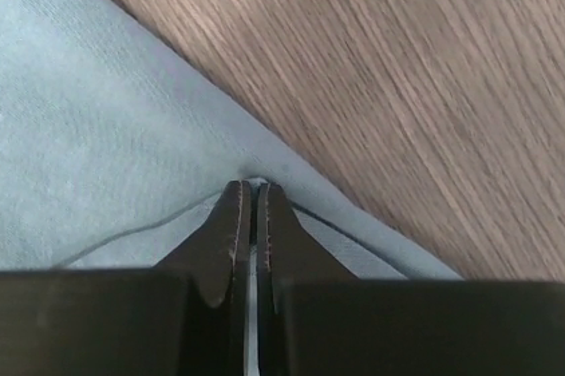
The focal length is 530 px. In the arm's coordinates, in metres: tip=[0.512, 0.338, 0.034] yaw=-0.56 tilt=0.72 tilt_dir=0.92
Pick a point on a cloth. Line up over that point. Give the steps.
Cloth: pixel (20, 129)
Spot straight below the gripper: (254, 187)
Gap right in the image ≈ -0.067 m
Gap up in the image ≈ 0.018 m
Image right, in the arm's axes = (cos(yaw), sin(yaw)) = (cos(-0.56), sin(-0.56)) = (0.847, -0.531)
Image up, in the arm's axes = (-sin(yaw), cos(yaw)) = (0.531, 0.847)
Move = gap right × image right + gap up × image up = -0.067 × (0.847, -0.531) + 0.018 × (0.531, 0.847) = (-0.047, 0.051) m
New position = tip + move = (0.512, 0.338) + (-0.047, 0.051) = (0.465, 0.389) m
Distance to move = √((-0.047)² + 0.051²) = 0.069 m
Lined up already (within 0.02 m)? 0.069 ≥ 0.02, so no
